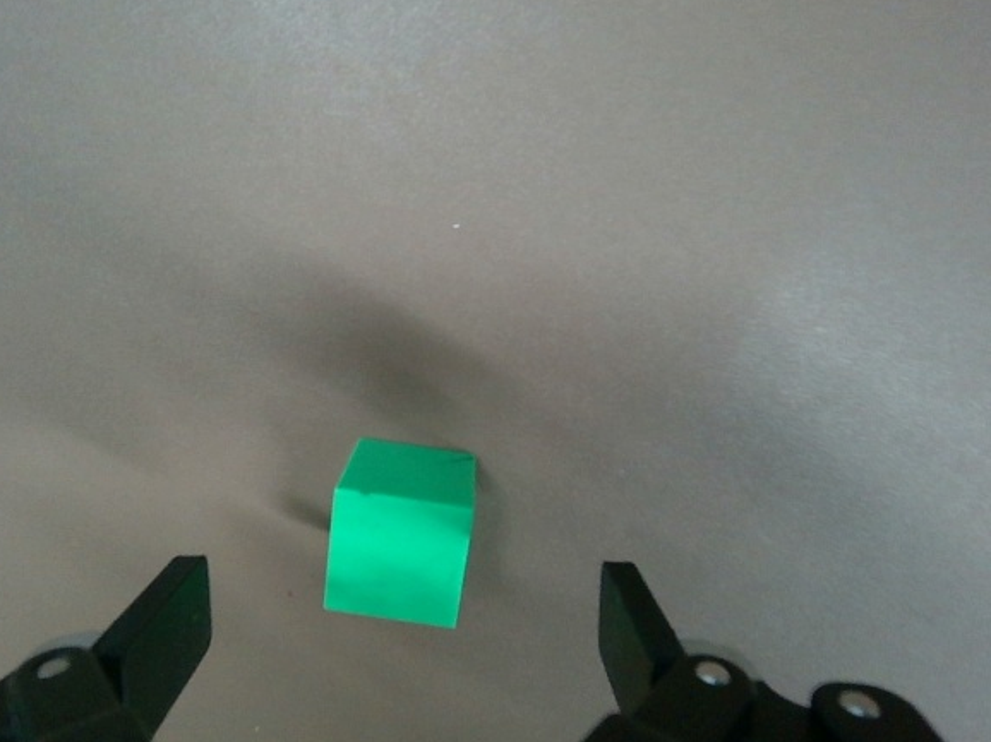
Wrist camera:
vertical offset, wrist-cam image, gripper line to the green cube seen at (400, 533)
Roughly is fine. Up: 2 cm
